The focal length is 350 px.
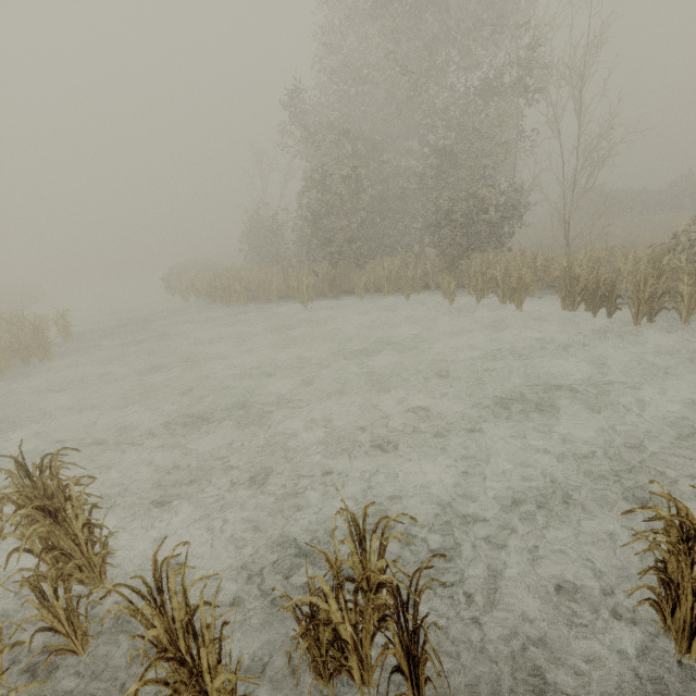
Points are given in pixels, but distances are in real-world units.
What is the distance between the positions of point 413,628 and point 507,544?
96.1 inches

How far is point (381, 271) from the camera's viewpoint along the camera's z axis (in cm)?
1714

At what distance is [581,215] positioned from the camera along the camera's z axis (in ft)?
114

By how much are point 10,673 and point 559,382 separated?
386 inches

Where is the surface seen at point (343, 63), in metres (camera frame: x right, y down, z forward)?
(-0.27, -15.44, 18.89)

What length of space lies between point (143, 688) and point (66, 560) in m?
1.93

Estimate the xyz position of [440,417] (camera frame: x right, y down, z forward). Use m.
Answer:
(1.94, 1.44, 7.27)

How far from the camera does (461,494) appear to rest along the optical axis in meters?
5.28

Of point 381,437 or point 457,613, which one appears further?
point 381,437

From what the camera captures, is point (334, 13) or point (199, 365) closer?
point (199, 365)

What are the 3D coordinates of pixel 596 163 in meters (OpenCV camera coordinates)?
(12.21, -9.05, 17.09)

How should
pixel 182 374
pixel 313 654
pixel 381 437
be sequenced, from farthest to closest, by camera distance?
pixel 182 374 > pixel 381 437 > pixel 313 654

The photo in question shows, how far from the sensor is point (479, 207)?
15.9m

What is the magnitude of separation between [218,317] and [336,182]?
30.1 ft

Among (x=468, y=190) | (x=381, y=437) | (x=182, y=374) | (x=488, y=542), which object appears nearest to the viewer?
(x=488, y=542)

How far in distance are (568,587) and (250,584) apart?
372 centimetres

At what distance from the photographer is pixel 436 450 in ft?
20.6

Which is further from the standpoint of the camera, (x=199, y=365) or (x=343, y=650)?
(x=199, y=365)

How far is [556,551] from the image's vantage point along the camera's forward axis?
4.24m

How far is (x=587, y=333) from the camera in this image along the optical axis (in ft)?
33.2

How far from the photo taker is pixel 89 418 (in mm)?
9461

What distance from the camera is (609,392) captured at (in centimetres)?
724
